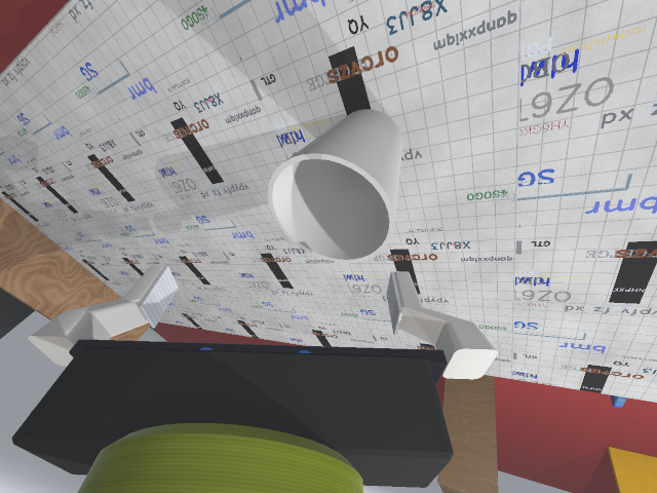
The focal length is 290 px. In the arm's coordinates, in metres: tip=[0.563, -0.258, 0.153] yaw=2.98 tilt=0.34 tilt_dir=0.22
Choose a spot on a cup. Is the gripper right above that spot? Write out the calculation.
Cup: at (339, 194)
Where the gripper would land: (356, 153)
Gap right in the picture ≈ -0.003 m
Gap up in the picture ≈ -0.020 m
Picture right, in the arm's axes = (cos(yaw), sin(yaw)) = (cos(2.98), sin(2.98)) = (-0.987, 0.161)
Picture up, in the arm's axes = (-sin(yaw), cos(yaw)) = (-0.161, -0.987)
Move = gap right × picture right + gap up × picture up = -0.003 × (-0.987, 0.161) + (-0.020) × (-0.161, -0.987) = (0.006, 0.019) m
Goal = tip + move = (0.563, -0.258) + (0.006, 0.019) = (0.569, -0.239) m
Distance to move = √(0.006² + 0.019²) = 0.01992 m
Lined up (within 0.02 m)? 0.01992 < 0.02, so yes
